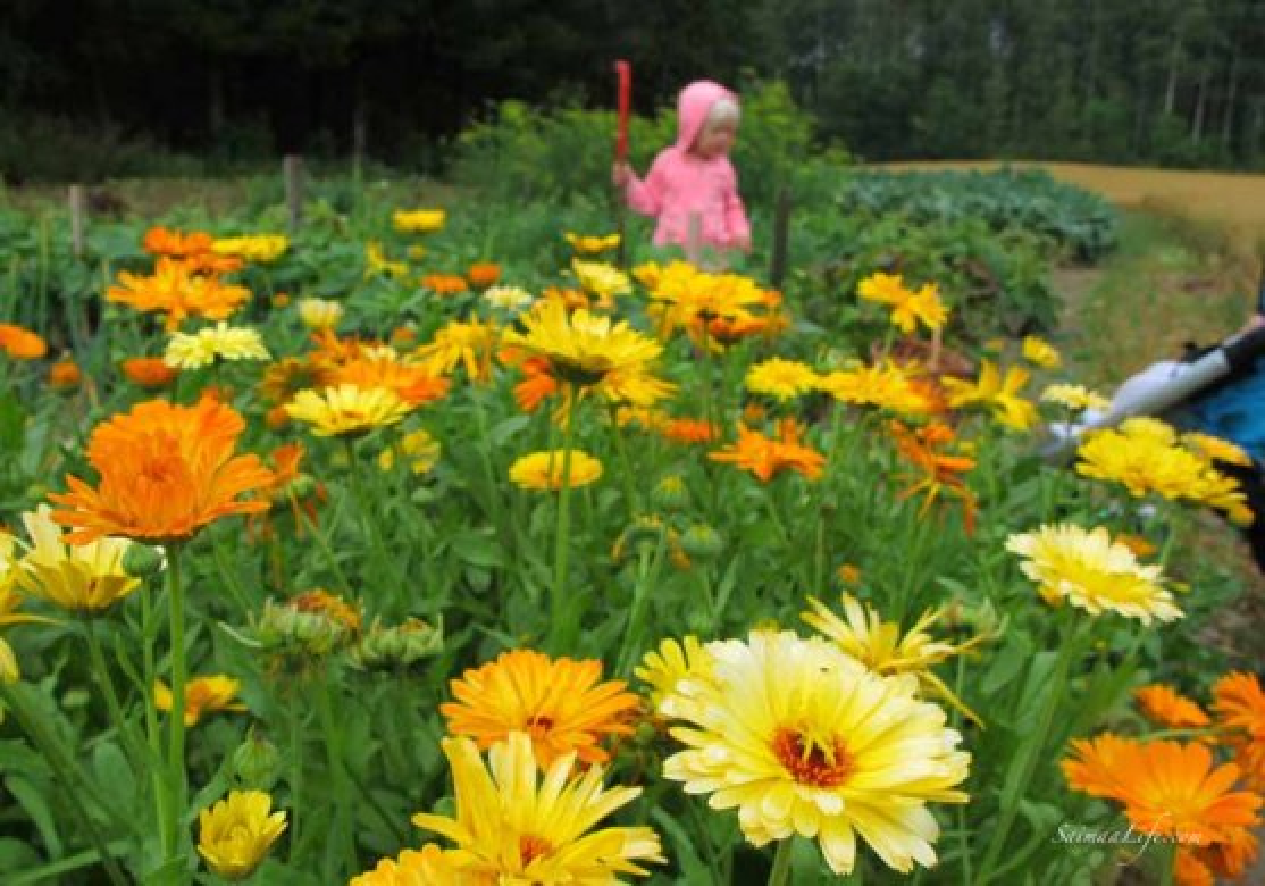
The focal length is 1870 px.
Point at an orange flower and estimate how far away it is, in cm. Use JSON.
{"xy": [162, 475], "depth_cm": 48.9}
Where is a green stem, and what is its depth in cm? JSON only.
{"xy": [176, 716], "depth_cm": 50.6}
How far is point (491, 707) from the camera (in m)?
0.51
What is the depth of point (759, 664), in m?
0.48
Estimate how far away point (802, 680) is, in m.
0.48
